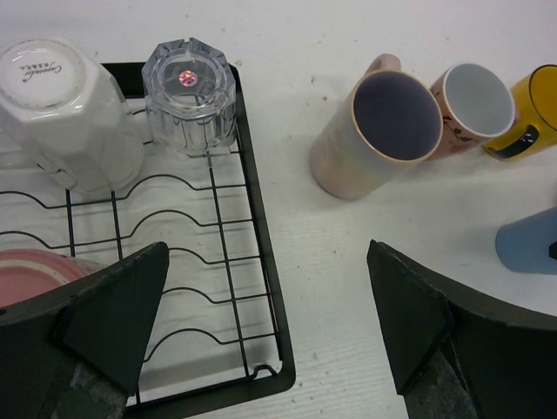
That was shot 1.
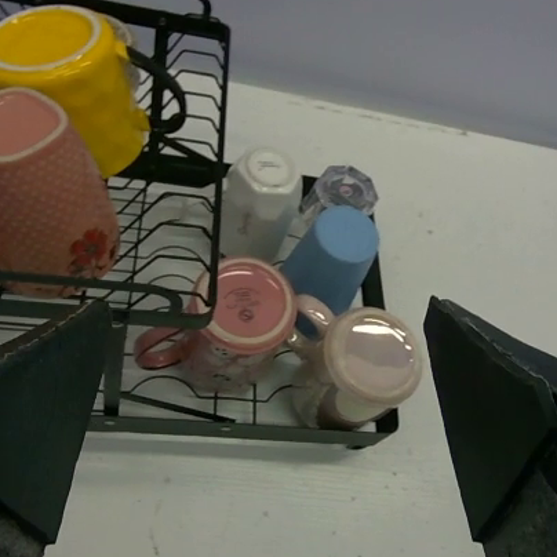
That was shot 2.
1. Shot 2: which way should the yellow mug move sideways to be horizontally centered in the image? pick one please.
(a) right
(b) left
(a) right
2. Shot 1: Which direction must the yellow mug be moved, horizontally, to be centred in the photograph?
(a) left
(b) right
(a) left
